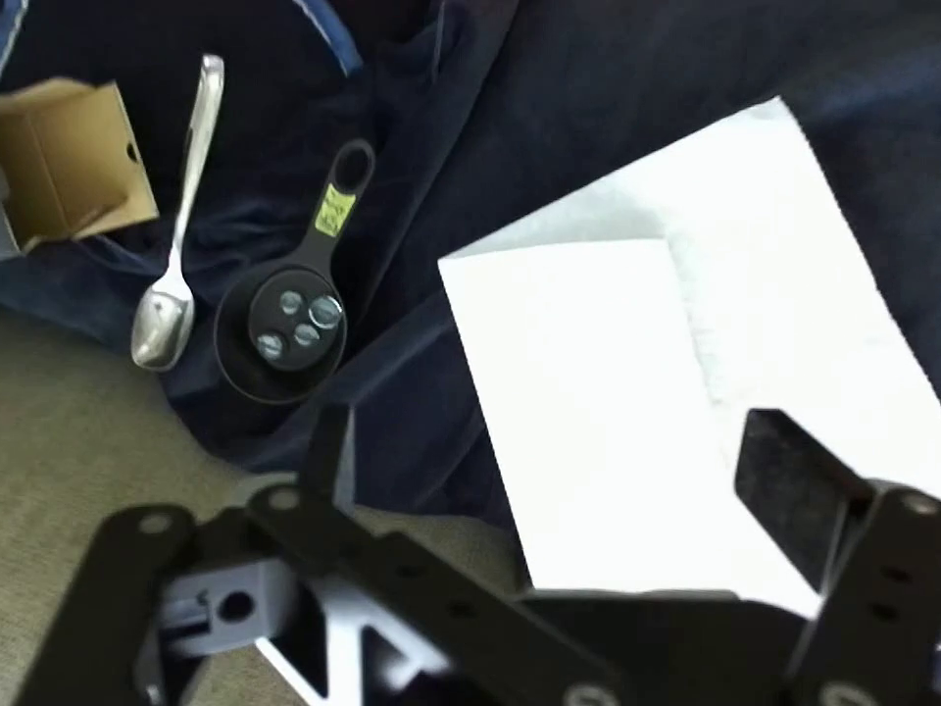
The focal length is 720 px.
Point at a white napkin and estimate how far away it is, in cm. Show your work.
Position in the image: (669, 305)
Edge pixels: (509, 496), (888, 312)
Apparent size = √((888 - 509)² + (496 - 312)²) = 421 px
Real size ≈ 20.8 cm
Depth = focal length · real size / apparent size = 720 · 20.8 / 421 = 35.6 cm
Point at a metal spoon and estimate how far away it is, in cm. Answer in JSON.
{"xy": [169, 307], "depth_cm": 47.1}
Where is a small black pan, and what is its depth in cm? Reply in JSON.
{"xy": [281, 310], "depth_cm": 47.3}
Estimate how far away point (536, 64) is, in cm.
44.4
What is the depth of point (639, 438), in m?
0.372
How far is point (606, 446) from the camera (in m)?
0.374
